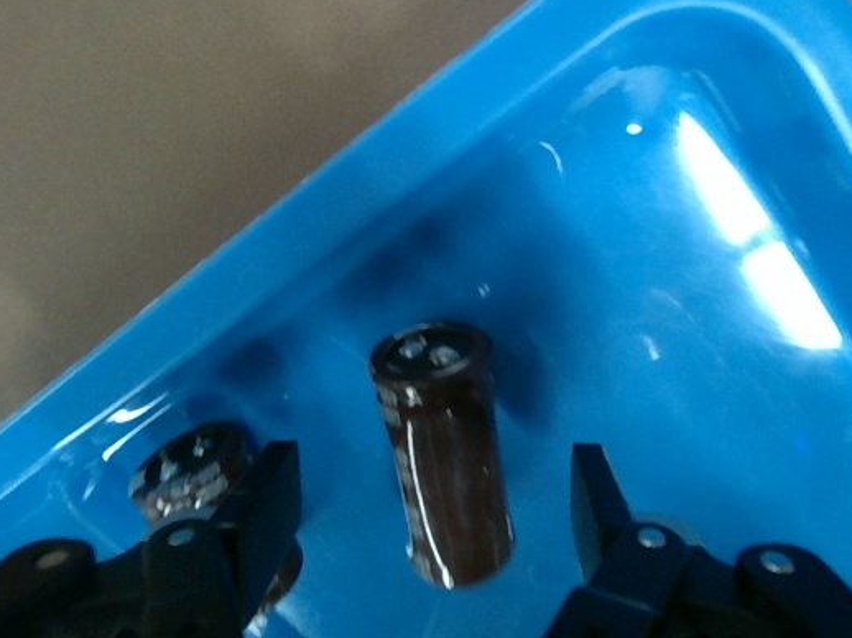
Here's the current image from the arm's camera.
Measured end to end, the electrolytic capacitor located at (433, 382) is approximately 6.5 cm.
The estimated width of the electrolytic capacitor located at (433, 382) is 2.4 cm.
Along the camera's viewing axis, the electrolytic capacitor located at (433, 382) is 13.8 cm out.
